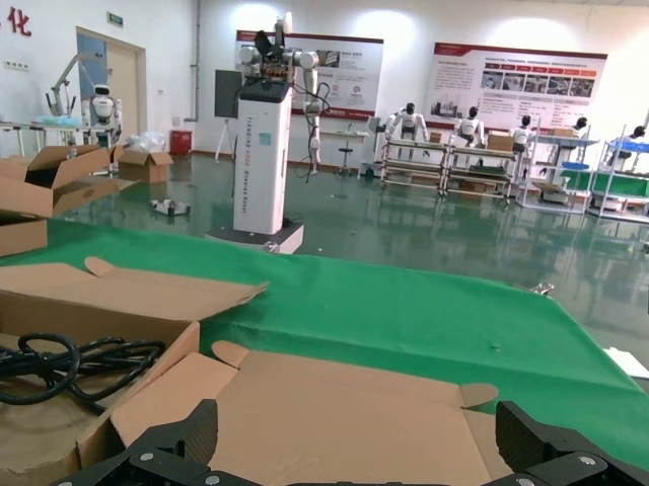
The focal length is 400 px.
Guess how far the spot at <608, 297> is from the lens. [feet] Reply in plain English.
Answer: 10.1 feet.
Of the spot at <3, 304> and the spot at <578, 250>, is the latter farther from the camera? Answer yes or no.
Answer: Yes
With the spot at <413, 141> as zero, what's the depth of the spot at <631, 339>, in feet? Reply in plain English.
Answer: Close to -13.0 feet.
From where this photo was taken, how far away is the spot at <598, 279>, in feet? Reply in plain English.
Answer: About 11.2 feet.
